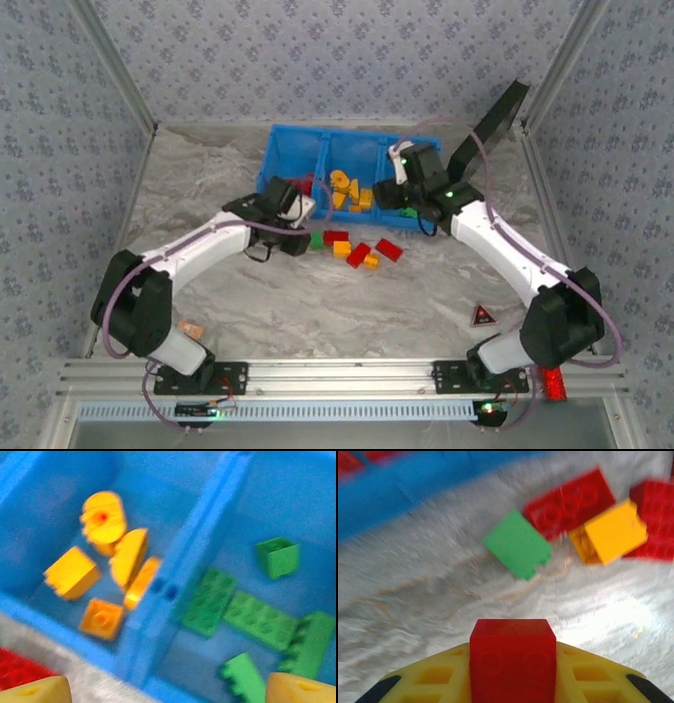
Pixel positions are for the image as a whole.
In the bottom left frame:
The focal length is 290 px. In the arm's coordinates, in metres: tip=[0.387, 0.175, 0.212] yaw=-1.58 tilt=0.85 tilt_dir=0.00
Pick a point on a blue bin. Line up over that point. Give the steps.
Blue bin: at (175, 544)
Spot straight below the gripper: (170, 699)
Error right in the picture ≈ 0.005 m
Error up in the picture ≈ 0.098 m
Picture right, in the arm's axes = (cos(yaw), sin(yaw)) = (cos(-1.58), sin(-1.58)) = (-0.009, -1.000)
Picture up, in the arm's axes = (-sin(yaw), cos(yaw)) = (1.000, -0.009)
Move = error right × picture right + error up × picture up = 0.005 × (-0.009, -1.000) + 0.098 × (1.000, -0.009) = (0.098, -0.006) m
Target = tip + move = (0.387, 0.175) + (0.098, -0.006) = (0.485, 0.169) m
Length of the move = √(0.098² + (-0.006)²) = 0.098 m
Lined up to begin with (within 0.02 m)? 0.098 ≥ 0.02, so no
